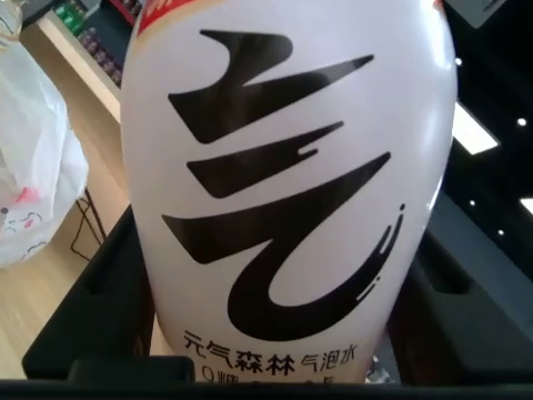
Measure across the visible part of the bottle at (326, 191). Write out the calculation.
Physical span ≈ 6.2 cm
Endpoints: (130, 191), (436, 191)
Apparent span = 436 − 130 = 306 px
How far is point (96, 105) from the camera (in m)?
0.59
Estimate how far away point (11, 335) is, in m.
0.31
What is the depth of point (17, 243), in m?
0.30
